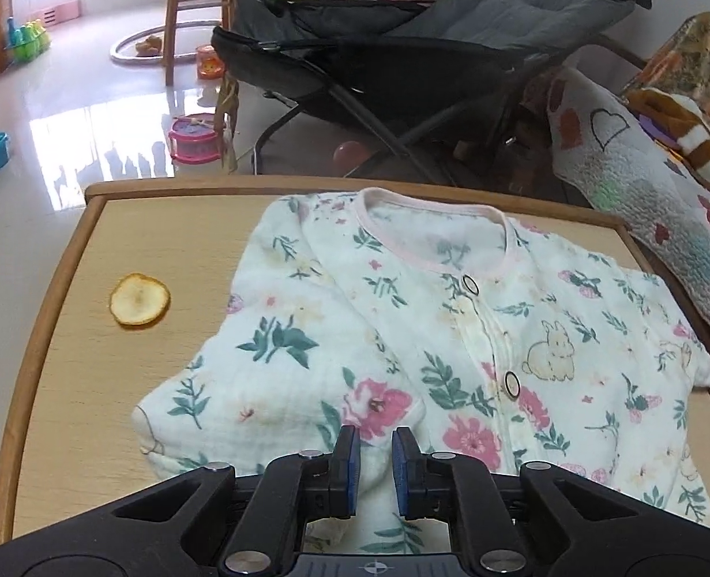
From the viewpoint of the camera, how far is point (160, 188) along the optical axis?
0.311 m

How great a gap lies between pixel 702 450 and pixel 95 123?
1795 millimetres

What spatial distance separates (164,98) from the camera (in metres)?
1.461

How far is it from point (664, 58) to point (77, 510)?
1.751 meters

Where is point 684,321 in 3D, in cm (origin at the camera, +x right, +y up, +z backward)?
(29.2, -2.1, -30.2)

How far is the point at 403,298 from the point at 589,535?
197 mm

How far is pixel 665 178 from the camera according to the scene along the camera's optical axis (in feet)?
2.430

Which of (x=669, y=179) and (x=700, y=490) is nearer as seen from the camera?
(x=700, y=490)

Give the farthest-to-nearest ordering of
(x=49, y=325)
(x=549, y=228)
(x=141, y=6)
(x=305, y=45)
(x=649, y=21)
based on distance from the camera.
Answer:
(x=141, y=6)
(x=649, y=21)
(x=305, y=45)
(x=549, y=228)
(x=49, y=325)

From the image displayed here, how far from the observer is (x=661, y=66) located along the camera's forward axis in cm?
106.7

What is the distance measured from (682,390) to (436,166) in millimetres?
1126

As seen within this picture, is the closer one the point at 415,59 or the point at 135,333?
the point at 135,333

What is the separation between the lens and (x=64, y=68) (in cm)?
173.4

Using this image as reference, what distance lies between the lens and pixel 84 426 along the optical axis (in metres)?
0.184

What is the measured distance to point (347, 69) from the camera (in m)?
0.645

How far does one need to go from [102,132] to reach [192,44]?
2.761 ft

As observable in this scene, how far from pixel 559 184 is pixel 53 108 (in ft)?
6.455

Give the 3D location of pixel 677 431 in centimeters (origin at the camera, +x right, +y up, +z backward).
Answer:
(21.0, -8.8, -21.2)

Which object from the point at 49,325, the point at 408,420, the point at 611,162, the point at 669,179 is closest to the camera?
the point at 408,420

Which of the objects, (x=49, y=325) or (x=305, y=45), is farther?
(x=305, y=45)

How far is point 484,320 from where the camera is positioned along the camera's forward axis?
25.4 cm

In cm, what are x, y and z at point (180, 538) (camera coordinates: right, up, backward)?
(-3.0, -4.1, -5.9)

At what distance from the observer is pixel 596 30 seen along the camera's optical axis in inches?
24.82
